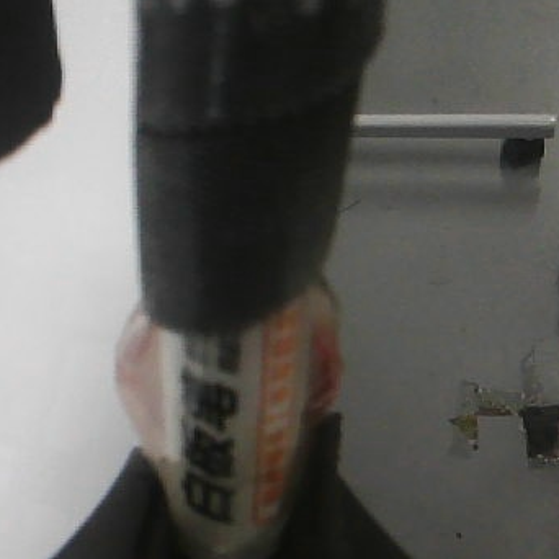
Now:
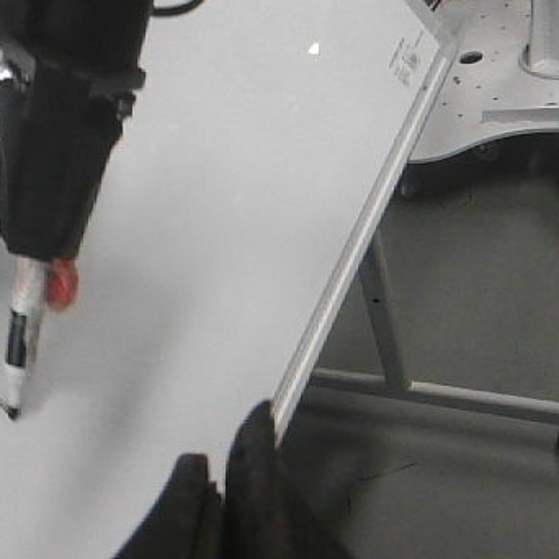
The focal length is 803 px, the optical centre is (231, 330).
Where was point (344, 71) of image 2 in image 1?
out of view
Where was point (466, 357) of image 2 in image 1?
[398, 70]
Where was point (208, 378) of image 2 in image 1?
hidden
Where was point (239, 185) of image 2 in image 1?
hidden
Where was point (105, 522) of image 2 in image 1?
hidden
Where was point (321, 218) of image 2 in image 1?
hidden
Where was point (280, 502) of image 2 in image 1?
on the gripper
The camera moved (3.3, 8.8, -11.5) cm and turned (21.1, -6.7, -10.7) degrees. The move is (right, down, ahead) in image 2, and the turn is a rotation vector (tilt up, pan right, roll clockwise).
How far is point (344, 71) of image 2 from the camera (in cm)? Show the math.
Match in image 1: out of view, so can't triangulate
Estimated depth ≈ 55.2 cm
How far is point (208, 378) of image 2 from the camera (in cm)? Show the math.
Match in image 1: hidden, so can't triangulate
Estimated depth ≈ 43.6 cm
